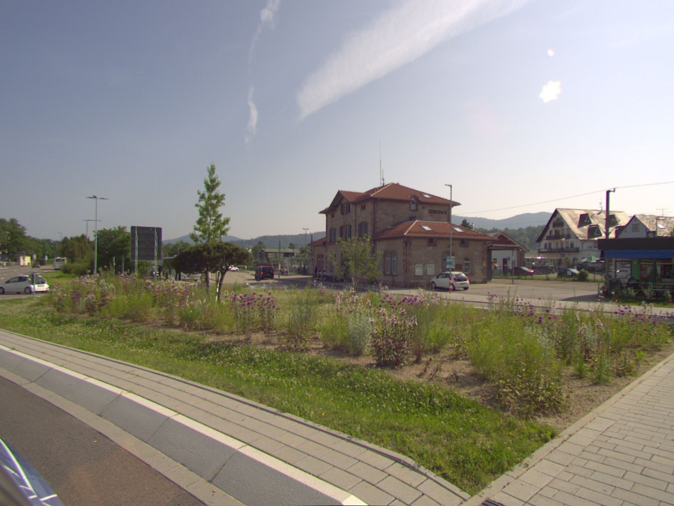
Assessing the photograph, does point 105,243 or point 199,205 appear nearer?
point 199,205

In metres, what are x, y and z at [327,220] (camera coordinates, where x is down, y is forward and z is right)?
(-4.06, 54.65, -1.14)

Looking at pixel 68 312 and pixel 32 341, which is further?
pixel 68 312

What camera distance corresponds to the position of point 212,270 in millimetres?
16219

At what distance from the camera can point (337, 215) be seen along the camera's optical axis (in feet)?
168

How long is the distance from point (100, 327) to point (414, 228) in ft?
102

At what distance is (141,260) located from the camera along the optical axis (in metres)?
46.1

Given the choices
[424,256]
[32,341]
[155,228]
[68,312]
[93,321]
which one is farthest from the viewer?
[155,228]

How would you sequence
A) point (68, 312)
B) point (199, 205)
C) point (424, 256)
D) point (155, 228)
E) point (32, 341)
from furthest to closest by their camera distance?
point (155, 228)
point (424, 256)
point (199, 205)
point (68, 312)
point (32, 341)

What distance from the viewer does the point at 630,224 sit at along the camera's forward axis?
7848cm

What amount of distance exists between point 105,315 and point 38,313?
159 inches

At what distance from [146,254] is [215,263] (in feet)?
117

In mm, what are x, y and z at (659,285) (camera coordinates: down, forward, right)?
(1953, 25770, 20172)

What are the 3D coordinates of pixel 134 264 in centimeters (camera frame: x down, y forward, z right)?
(137, 5302, -2521)

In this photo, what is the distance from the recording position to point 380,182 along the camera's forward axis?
4850 centimetres

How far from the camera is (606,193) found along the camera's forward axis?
4683 centimetres

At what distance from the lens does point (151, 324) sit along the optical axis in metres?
9.72

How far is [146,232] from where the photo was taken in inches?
1824

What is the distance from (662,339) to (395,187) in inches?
1595

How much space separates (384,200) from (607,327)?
36215mm

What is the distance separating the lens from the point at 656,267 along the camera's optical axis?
2355cm

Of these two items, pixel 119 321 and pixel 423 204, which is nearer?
pixel 119 321

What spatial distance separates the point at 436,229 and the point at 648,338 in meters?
31.5
